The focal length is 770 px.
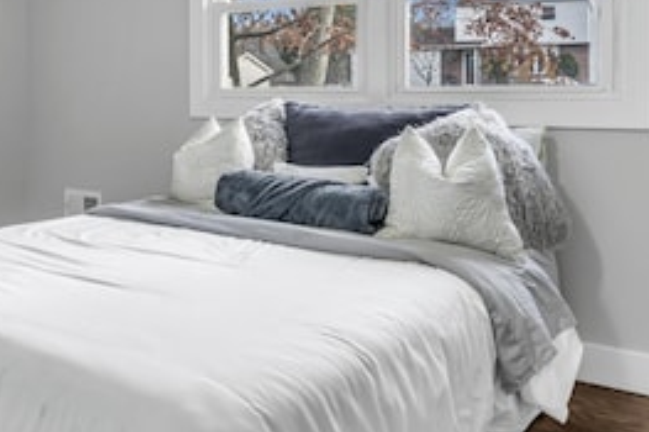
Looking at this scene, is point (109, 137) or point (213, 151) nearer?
point (213, 151)

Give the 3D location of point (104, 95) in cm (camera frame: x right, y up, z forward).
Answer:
(-128, 70, 433)

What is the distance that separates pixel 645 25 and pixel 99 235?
206 cm

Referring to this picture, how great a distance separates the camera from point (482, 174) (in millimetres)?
2559

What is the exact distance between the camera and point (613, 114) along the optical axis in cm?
299

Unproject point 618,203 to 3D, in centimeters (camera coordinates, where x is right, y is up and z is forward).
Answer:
(105, 7, 303)

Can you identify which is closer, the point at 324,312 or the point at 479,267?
the point at 324,312

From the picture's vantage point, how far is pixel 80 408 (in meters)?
1.42

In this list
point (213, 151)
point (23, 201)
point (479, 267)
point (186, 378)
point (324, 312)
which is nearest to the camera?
point (186, 378)

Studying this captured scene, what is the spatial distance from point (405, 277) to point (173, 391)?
0.94 metres

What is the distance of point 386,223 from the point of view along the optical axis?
8.88 feet

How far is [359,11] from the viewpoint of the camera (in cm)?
348

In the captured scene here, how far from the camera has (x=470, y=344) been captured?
2099 mm

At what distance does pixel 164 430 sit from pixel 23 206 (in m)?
3.87

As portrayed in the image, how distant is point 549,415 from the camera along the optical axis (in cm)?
267

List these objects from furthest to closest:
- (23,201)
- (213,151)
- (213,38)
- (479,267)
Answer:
(23,201)
(213,38)
(213,151)
(479,267)

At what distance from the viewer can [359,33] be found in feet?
11.5

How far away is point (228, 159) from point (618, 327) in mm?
1579

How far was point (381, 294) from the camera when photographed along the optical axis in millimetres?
1997

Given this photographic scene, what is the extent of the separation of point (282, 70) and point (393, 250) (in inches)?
67.0

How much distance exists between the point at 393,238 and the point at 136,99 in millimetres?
2164

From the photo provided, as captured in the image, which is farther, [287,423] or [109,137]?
[109,137]

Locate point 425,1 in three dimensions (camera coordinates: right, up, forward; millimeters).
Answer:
(433, 941, 3360)
